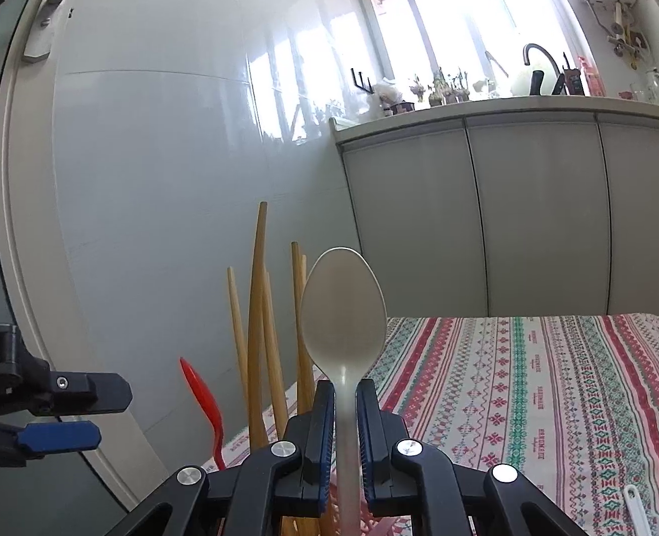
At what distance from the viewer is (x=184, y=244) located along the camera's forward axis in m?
0.50

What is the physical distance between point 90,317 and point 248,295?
33.9 centimetres

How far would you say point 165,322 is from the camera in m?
0.45

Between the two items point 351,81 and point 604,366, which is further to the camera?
point 351,81

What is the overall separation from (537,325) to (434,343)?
0.18 meters

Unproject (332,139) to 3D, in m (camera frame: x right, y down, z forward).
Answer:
(0.004, -0.415, 0.931)

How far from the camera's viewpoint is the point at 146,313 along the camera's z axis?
425 millimetres

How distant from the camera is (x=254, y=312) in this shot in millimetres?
152

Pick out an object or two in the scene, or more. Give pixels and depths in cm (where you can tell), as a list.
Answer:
- striped patterned tablecloth (545, 383): 27.8 cm
- cream spoon (342, 303): 12.4 cm
- door (19, 208)
- red spoon (202, 393): 13.3 cm

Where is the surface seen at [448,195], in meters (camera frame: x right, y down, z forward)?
(0.339, -0.217, 0.832)

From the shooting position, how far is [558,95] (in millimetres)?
565

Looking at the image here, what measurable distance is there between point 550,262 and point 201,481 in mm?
935

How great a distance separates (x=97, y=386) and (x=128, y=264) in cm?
37.1

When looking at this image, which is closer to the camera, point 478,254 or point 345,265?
point 345,265

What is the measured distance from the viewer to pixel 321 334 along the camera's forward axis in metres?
0.12

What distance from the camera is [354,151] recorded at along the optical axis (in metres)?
0.94

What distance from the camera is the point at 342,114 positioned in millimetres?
996

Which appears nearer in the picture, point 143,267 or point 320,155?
point 143,267
